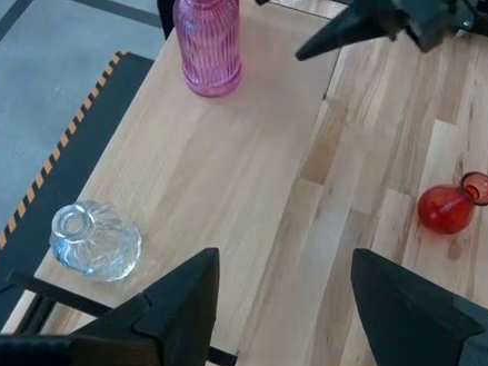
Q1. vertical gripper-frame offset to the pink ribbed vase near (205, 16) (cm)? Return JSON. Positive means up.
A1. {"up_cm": 10.3}

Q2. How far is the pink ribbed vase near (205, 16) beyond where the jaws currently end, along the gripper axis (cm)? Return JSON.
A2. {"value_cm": 26.4}

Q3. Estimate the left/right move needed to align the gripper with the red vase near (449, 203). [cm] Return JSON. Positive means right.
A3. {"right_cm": 23.0}

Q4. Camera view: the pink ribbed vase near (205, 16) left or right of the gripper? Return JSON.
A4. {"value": "left"}

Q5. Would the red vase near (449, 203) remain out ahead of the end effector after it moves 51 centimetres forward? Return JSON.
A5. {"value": false}

